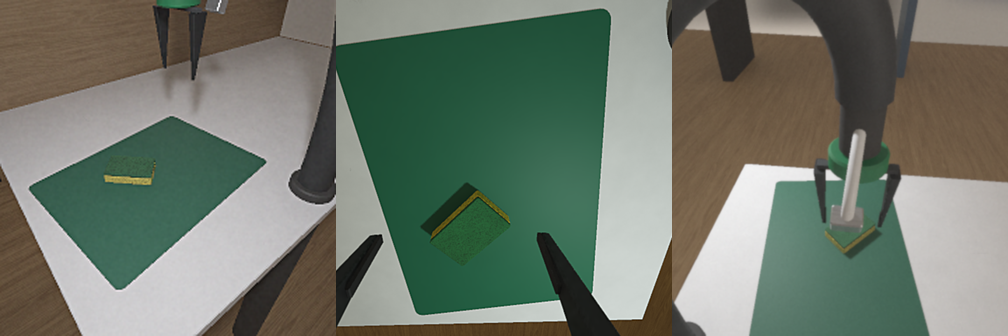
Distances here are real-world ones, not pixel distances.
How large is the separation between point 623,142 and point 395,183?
0.324 meters

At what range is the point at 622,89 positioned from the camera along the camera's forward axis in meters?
0.304

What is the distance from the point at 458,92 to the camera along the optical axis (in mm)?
280

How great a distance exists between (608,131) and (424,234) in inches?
12.14

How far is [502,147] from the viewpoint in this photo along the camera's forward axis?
312mm

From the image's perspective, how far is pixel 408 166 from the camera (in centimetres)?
30.5

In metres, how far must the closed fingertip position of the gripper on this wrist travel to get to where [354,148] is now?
0.254

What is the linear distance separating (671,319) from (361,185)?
2284 mm

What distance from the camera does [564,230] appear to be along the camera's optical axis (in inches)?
14.68

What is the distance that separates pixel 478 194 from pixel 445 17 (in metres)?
0.219

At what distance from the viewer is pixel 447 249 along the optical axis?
0.332 meters

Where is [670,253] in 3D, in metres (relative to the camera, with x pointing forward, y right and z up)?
(1.527, 1.024, -0.530)

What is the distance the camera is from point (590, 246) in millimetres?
390

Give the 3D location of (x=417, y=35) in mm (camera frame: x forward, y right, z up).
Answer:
(252, -100, 151)

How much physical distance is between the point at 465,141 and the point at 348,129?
5.99 inches

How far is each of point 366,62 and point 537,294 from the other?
44.6 cm

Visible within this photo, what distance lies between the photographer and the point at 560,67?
0.933 feet

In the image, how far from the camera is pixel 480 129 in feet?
0.982

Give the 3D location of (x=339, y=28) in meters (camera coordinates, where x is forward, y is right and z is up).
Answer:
(0.240, -0.186, 0.157)
